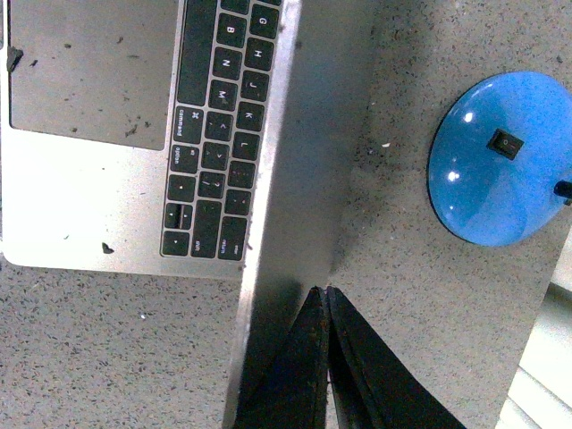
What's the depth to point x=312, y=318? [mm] 82
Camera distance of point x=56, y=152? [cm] 21
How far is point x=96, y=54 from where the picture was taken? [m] 0.20
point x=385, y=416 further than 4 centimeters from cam yes
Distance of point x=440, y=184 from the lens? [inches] 11
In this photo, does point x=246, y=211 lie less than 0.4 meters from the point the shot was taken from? yes
